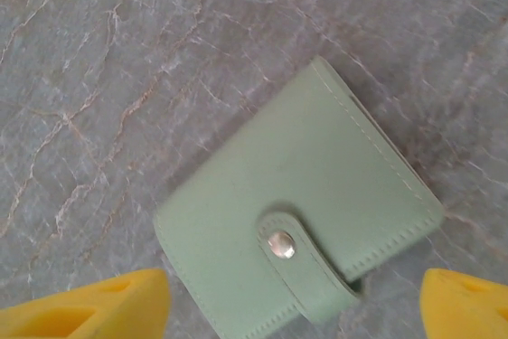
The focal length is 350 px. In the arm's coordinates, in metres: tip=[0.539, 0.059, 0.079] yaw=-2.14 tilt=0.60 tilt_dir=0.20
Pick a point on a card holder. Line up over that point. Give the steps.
Card holder: pixel (308, 199)
Spot straight below the gripper: (337, 246)
Offset right in the image ≈ -0.011 m
Offset up in the image ≈ 0.017 m
Image right, in the arm's axes = (cos(yaw), sin(yaw)) = (cos(-2.14), sin(-2.14)) = (-0.539, -0.842)
Image up, in the arm's axes = (-sin(yaw), cos(yaw)) = (0.842, -0.539)
Move = offset right · image right + offset up · image up = -0.011 · (-0.539, -0.842) + 0.017 · (0.842, -0.539) = (0.020, 0.000) m
Target = tip + move = (0.539, 0.059) + (0.020, 0.000) = (0.559, 0.059) m
Distance to move = √(0.020² + 0.000²) = 0.02000 m
Lined up before the move (within 0.02 m)? 0.02000 ≥ 0.02, so no
